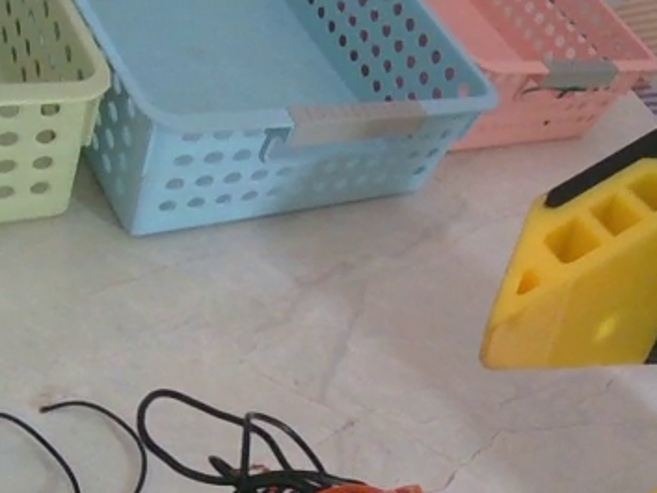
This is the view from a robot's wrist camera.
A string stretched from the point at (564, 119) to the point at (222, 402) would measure 14.1 inches.
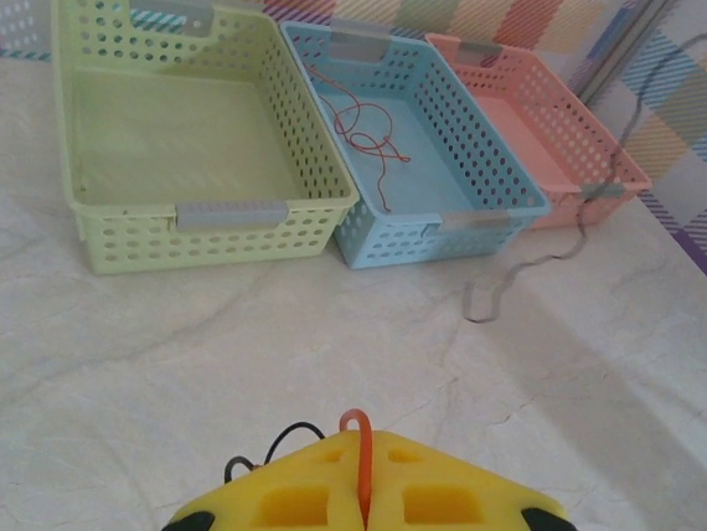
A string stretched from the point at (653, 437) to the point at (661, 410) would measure 1.6 inches.
